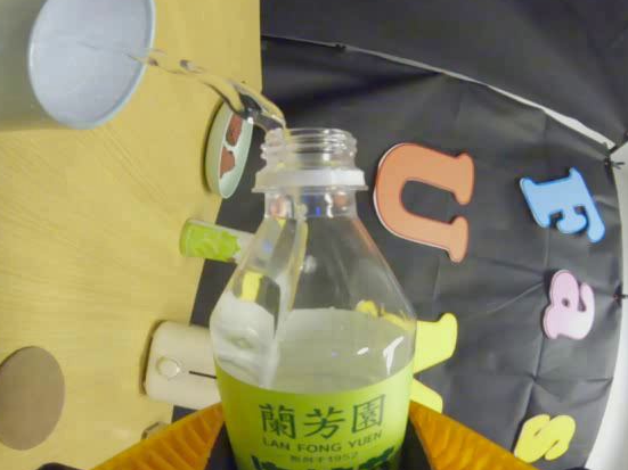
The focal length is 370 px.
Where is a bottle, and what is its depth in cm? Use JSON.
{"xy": [314, 351], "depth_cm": 8.8}
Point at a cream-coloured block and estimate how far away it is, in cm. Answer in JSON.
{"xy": [177, 365], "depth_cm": 40.9}
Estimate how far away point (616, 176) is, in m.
1.067
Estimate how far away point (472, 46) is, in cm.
78.3
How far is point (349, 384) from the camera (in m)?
0.086
